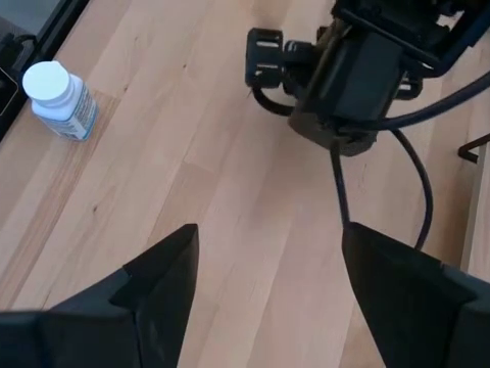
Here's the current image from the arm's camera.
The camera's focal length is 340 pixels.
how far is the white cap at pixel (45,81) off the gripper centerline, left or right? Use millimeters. left by 191 millimeters
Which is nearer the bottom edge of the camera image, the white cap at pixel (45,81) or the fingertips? the fingertips
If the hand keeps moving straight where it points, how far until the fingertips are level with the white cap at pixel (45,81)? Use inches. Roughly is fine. 9 inches
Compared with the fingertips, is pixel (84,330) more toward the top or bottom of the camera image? bottom
